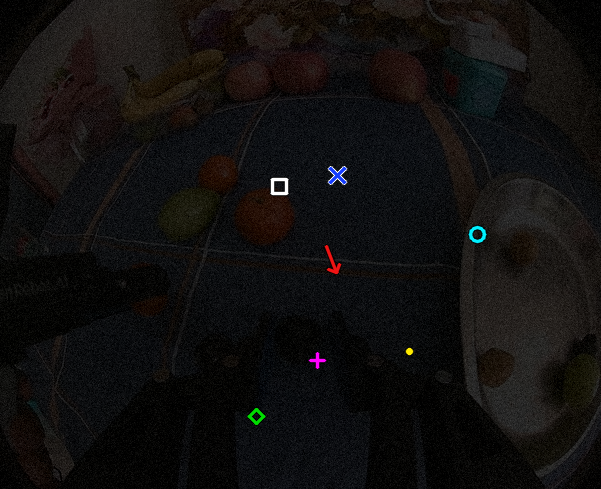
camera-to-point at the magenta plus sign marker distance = 12.1 cm
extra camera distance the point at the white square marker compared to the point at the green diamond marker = 7.0 cm
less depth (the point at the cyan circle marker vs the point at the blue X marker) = The point at the cyan circle marker
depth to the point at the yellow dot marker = 11.3 cm
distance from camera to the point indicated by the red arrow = 14.2 cm
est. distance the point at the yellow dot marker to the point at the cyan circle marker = 7.8 cm
